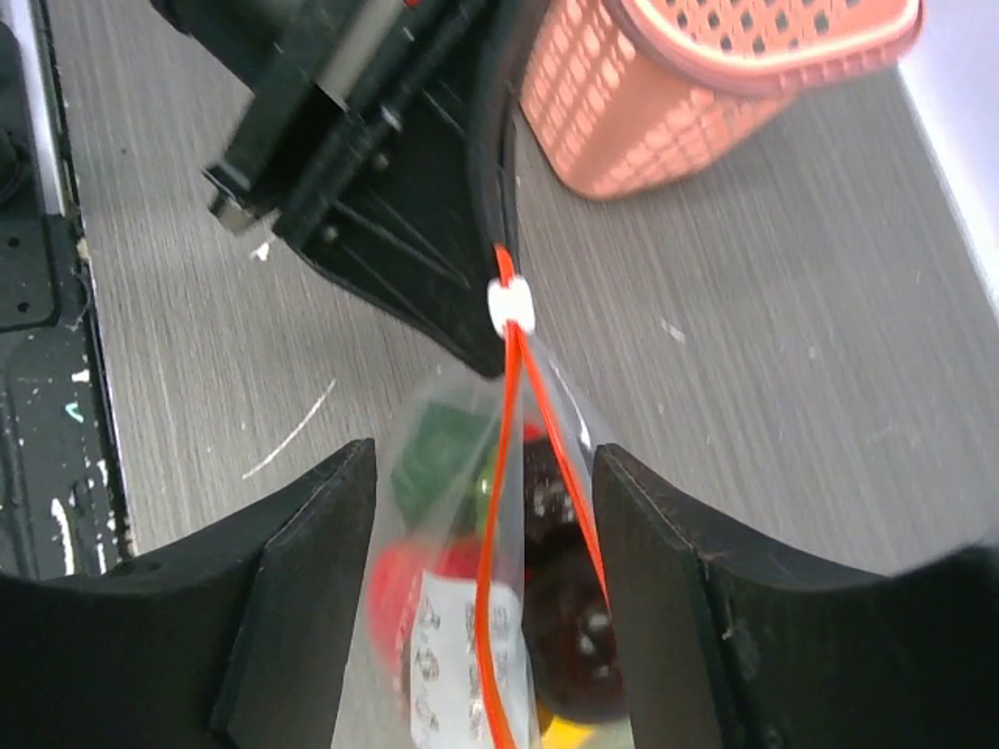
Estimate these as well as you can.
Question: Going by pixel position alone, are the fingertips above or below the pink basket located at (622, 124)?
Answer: Below

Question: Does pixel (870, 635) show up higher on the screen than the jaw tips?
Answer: No

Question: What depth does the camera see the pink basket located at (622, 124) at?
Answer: 0.365 meters

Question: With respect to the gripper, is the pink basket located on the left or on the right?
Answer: Right

